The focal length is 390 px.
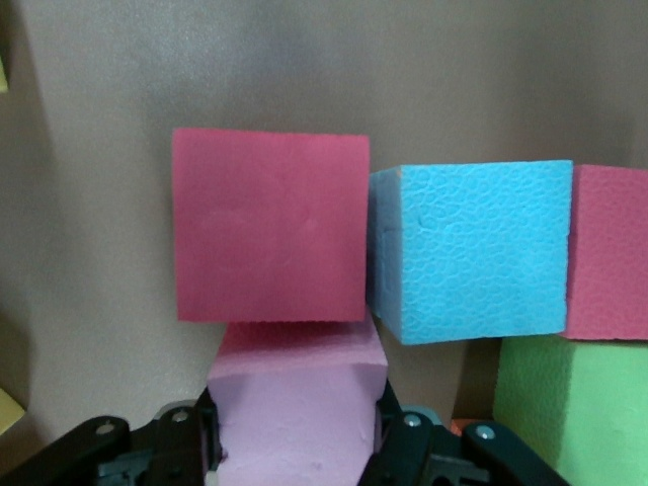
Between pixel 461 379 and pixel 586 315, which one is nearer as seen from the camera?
pixel 586 315

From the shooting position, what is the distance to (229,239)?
11.8 centimetres

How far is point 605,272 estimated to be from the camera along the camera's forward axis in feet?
0.43

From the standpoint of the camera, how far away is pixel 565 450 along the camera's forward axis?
141 millimetres

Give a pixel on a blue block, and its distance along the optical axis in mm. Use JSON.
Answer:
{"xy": [471, 252], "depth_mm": 126}

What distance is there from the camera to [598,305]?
0.434 feet

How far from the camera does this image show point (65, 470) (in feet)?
0.31

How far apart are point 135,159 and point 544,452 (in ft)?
0.68

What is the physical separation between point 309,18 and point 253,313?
0.434 ft

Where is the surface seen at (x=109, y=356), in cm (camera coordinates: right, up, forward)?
(-9.9, -5.0, 17.7)

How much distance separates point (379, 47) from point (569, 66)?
94mm

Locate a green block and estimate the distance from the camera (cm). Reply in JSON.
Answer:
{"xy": [572, 404], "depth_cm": 13.9}

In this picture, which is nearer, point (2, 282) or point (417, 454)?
point (417, 454)

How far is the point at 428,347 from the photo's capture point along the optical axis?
19.5cm

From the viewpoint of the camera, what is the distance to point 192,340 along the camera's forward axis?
18.1 centimetres

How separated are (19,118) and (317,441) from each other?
0.17 meters

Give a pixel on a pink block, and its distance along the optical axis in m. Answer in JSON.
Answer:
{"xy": [296, 404], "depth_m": 0.124}

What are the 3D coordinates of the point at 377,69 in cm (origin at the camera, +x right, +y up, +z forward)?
(2.3, 8.1, 17.7)

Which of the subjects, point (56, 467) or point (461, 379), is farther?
point (461, 379)

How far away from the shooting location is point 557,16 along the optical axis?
0.18 meters

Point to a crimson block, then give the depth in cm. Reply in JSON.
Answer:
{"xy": [268, 229], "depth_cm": 11.8}
